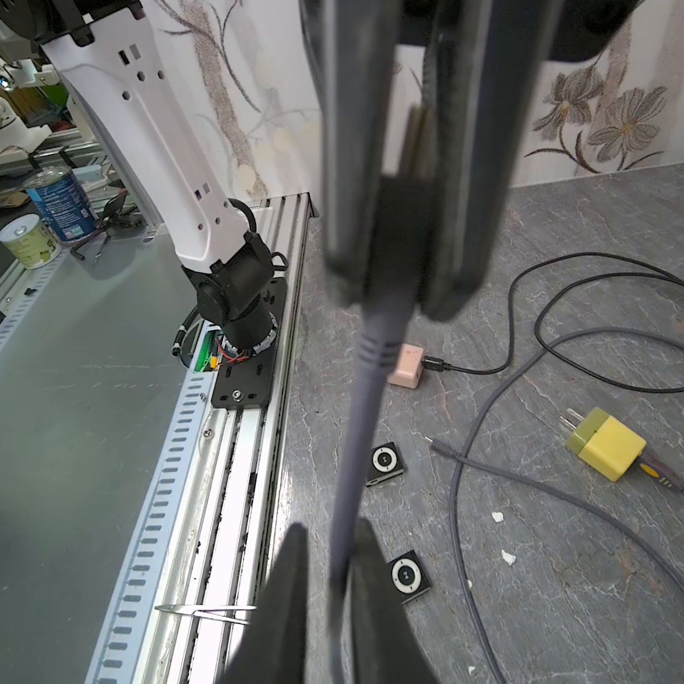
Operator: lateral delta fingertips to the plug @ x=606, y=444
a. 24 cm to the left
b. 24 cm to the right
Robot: b
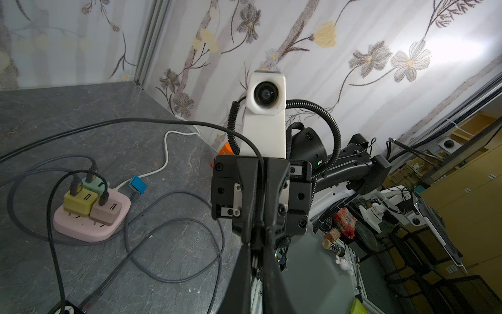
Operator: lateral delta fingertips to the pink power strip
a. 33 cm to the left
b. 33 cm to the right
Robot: a
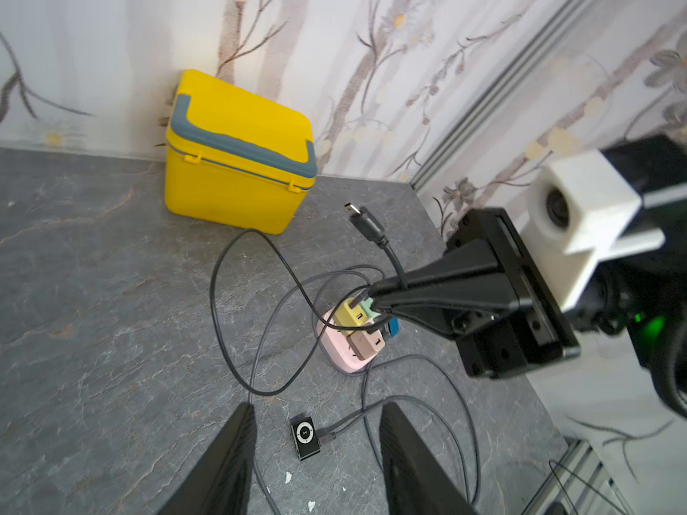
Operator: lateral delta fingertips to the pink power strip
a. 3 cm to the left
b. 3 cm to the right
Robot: b
